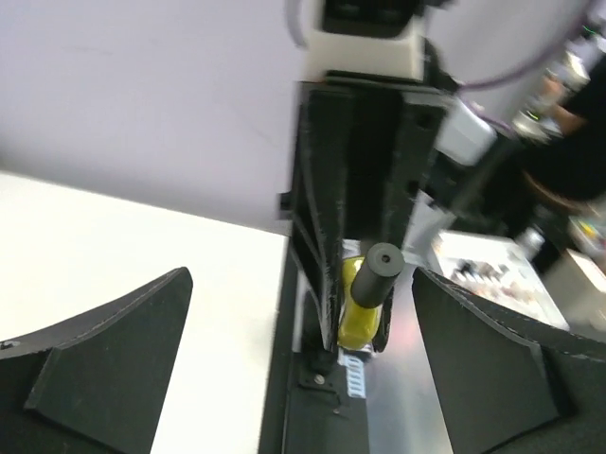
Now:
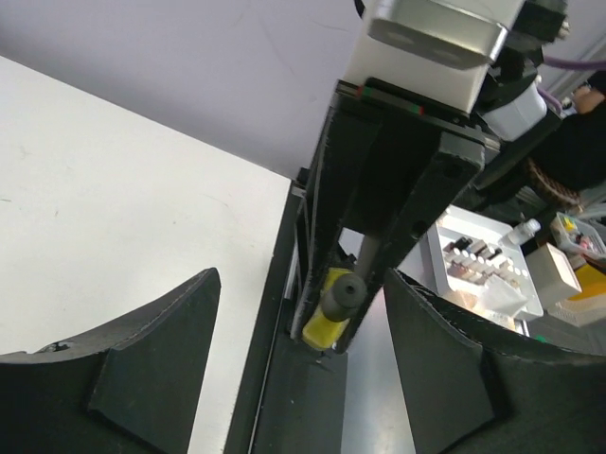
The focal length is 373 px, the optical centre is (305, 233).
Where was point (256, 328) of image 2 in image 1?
[268, 387]
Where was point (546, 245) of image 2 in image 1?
[568, 253]
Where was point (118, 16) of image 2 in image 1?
[110, 120]
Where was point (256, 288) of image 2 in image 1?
[264, 347]
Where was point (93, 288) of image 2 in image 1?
hidden
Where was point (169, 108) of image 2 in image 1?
[165, 190]
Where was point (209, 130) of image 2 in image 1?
[205, 204]
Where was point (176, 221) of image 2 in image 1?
hidden
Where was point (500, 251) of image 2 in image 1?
[507, 269]
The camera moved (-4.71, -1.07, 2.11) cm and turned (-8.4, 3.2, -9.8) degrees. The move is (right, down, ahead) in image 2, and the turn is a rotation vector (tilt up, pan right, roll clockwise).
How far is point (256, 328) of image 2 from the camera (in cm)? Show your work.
In image 1: (268, 387)
Lens distortion: small
Corrected for the turn = (268, 387) rotated by (8.4, -3.2, 9.8) degrees = (229, 318)
Parallax in x = 229 - 256 = -27 px
Pixels from centre = 229 - 305 = -76 px
Depth = (focal length * move right - pixels from centre * move ahead) / parallax = (373 * (-4.71) - (-76) * 2.11) / (-27) = (-1756.83 - (-160.36)) / (-27) = -1596.47 / (-27) = 59.1 cm
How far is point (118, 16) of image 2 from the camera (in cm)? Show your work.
In image 1: (110, 120)
Lens distortion: small
Corrected for the turn = (110, 120) rotated by (8.4, -3.2, 9.8) degrees = (98, 15)
Parallax in x = 98 - 118 = -20 px
Pixels from centre = 98 - 305 = -207 px
Depth = (focal length * move right - pixels from centre * move ahead) / parallax = (373 * (-4.71) - (-207) * 2.11) / (-20) = (-1756.83 - (-436.77)) / (-20) = -1320.06 / (-20) = 66.0 cm
